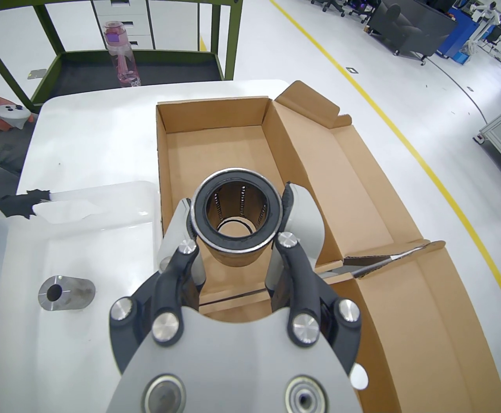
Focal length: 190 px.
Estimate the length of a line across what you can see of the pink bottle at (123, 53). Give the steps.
Real size ≈ 7.4 cm
Opposite edges: (111, 58), (132, 50)
Size in the image = √((132 − 111)² + (58 − 50)²) = 22 px
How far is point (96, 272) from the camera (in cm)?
25.6
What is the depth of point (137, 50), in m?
0.75
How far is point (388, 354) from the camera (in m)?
0.19
